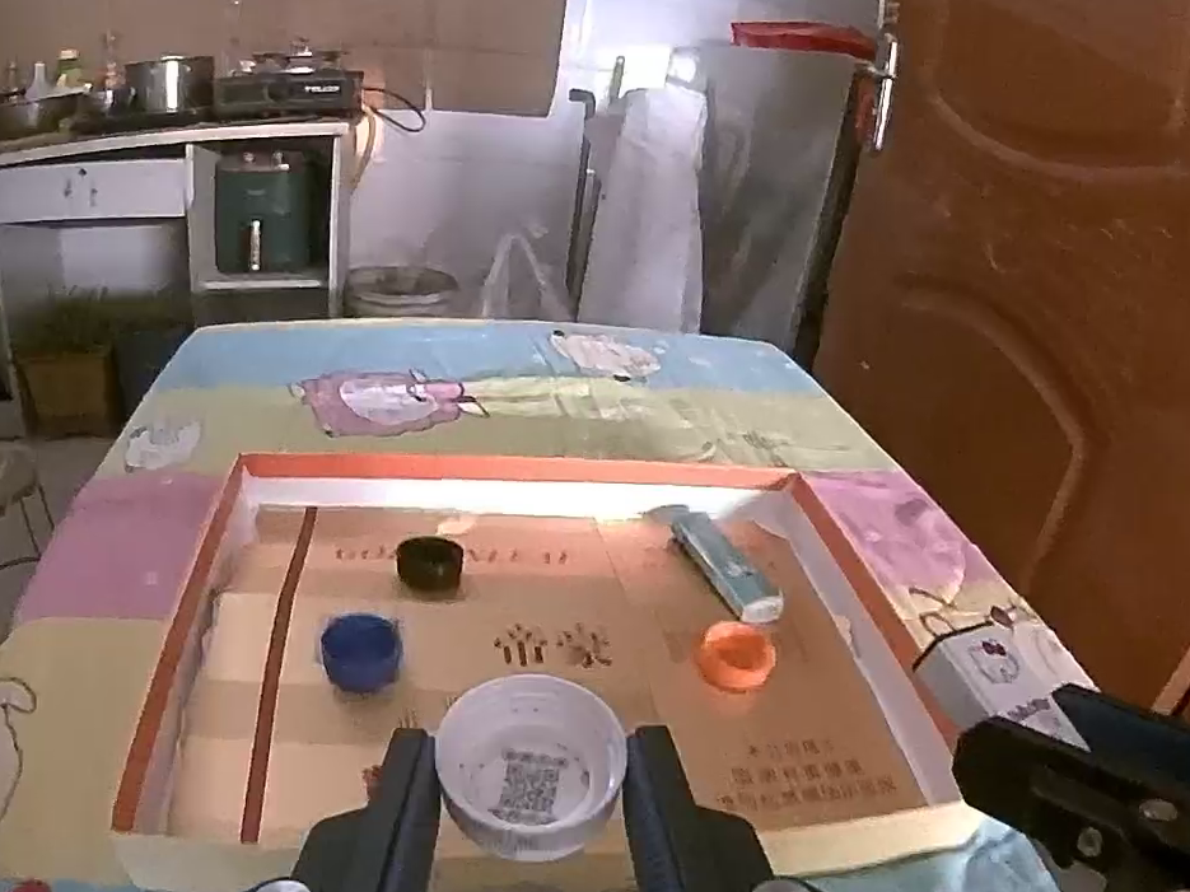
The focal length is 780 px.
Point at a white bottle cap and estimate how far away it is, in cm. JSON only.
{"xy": [531, 769], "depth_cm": 11.7}
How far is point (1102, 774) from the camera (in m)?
0.104
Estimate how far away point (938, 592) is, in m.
0.393
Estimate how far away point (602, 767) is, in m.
0.118
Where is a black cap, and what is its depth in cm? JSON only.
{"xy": [429, 565], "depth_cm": 33.7}
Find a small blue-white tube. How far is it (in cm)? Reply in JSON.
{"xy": [722, 563], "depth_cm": 36.5}
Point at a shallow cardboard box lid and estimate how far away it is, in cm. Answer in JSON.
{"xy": [633, 593], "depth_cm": 35.4}
